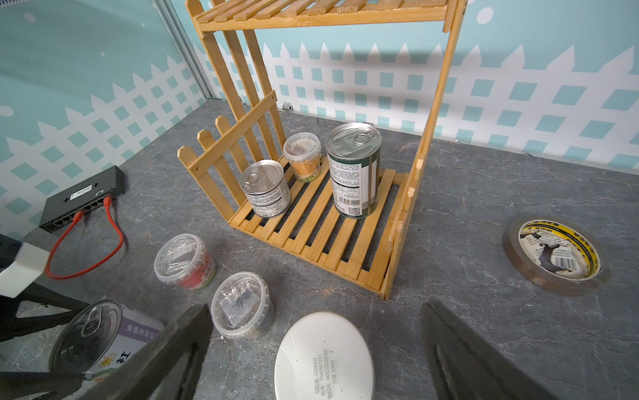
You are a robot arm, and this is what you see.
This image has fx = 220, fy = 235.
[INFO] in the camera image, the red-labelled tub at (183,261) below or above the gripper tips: above
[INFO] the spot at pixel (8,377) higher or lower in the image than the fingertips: lower
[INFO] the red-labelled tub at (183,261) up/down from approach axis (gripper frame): down: 14.1cm
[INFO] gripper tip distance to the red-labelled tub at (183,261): 30.5cm
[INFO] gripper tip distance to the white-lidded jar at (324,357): 12.9cm
